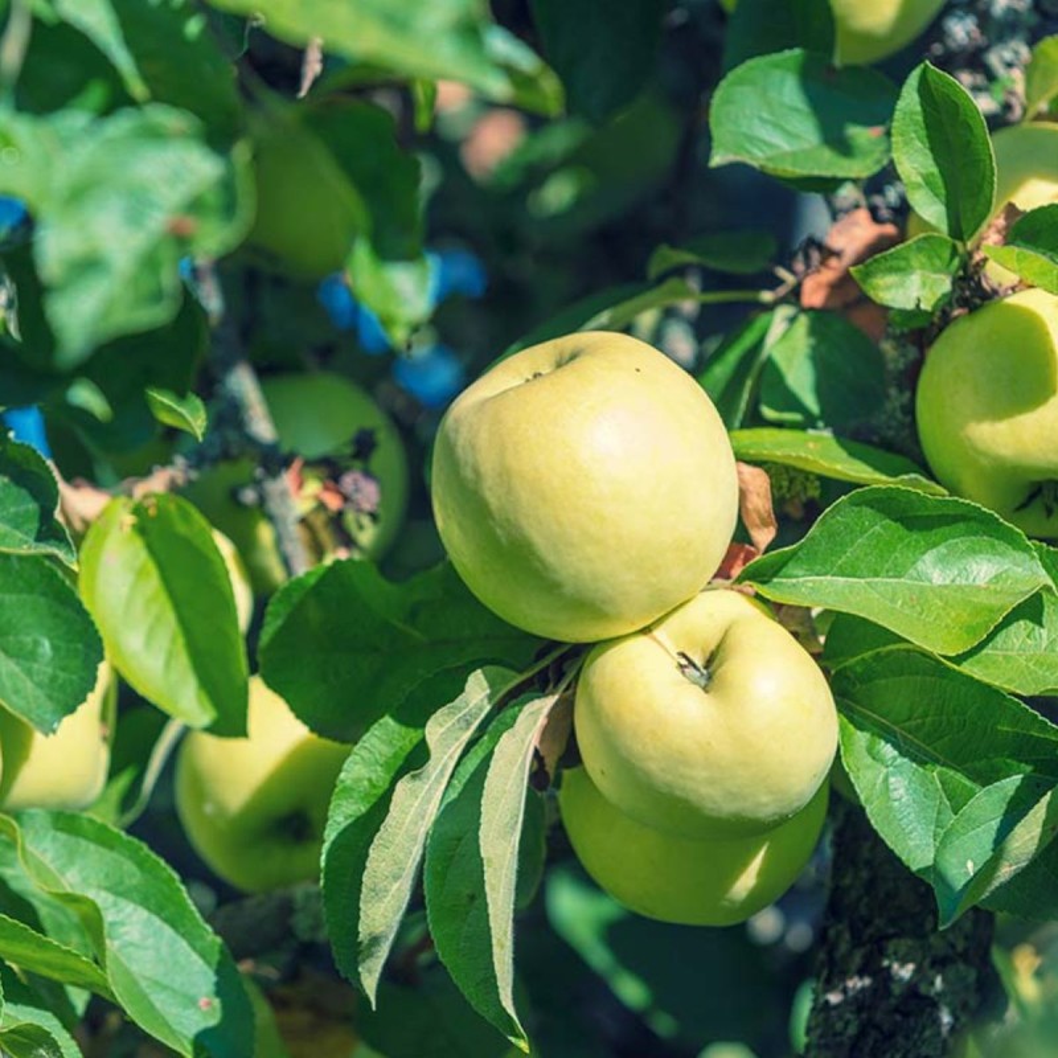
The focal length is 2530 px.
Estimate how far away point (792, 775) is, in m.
0.603
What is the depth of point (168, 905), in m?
0.690
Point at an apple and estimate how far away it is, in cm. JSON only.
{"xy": [583, 486], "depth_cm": 59.9}
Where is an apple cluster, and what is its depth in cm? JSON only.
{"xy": [671, 650], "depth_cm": 62.0}
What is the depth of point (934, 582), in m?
0.623
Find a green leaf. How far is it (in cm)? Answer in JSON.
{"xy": [507, 840], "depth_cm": 60.1}
